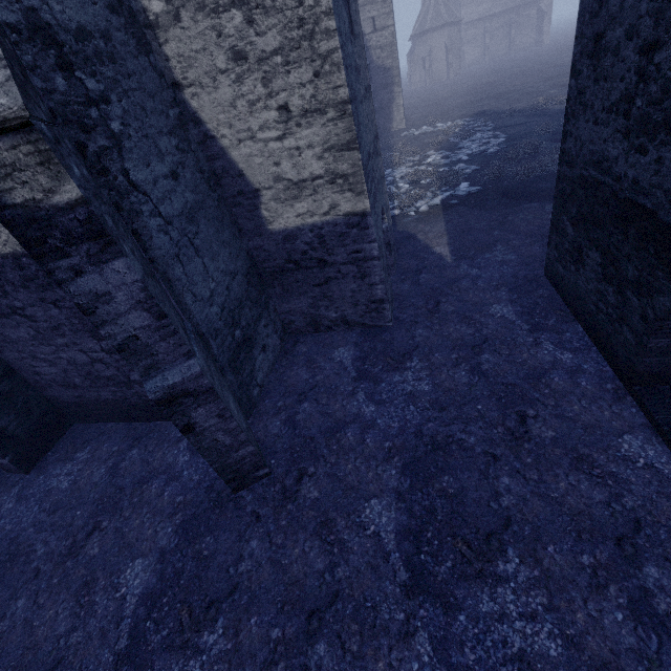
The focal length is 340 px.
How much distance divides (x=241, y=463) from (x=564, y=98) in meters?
26.8

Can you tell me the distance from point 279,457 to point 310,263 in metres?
3.64

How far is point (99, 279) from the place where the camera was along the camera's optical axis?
310 centimetres

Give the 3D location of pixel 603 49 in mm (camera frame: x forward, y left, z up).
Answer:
(4336, -3462, 3692)

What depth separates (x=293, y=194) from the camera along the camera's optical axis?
5848 millimetres

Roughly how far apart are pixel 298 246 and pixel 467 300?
382 centimetres

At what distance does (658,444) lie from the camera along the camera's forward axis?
162 inches

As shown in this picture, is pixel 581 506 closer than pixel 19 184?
No

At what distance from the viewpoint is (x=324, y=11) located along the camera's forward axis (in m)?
4.29

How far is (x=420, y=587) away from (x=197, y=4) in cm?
766

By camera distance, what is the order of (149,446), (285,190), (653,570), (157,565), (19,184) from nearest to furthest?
(19,184) → (653,570) → (157,565) → (285,190) → (149,446)

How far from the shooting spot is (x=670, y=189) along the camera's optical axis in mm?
3445

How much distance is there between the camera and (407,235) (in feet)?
35.6

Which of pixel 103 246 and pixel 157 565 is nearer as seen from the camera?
pixel 103 246

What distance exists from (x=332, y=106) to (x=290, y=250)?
2486 mm

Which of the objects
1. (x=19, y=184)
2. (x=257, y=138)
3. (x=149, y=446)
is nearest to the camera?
(x=19, y=184)

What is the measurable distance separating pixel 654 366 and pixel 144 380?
20.6 feet

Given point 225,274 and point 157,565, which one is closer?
point 157,565

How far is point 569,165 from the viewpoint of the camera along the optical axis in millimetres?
5613

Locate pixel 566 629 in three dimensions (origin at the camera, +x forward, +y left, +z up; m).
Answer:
(3.08, -2.12, -2.70)

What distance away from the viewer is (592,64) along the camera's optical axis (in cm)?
462

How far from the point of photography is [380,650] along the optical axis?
329cm

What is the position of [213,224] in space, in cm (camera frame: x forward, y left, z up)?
(562, 205, 185)
